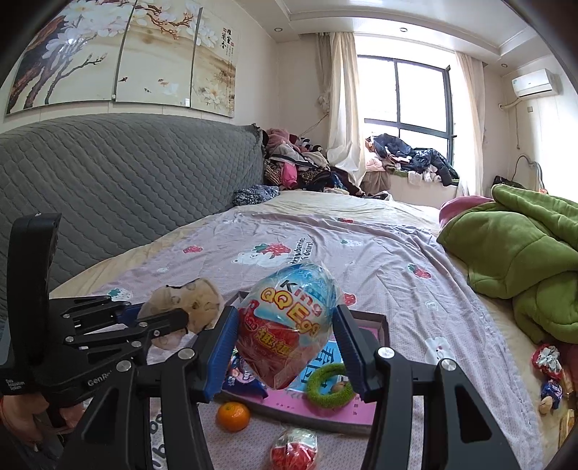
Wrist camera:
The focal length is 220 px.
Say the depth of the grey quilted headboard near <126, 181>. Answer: 0.679 meters
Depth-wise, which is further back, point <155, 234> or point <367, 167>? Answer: point <367, 167>
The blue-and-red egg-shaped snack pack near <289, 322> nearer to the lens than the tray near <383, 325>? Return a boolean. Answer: true
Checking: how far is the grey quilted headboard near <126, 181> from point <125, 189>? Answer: 0.037 meters
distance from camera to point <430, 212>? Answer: 1.248 meters
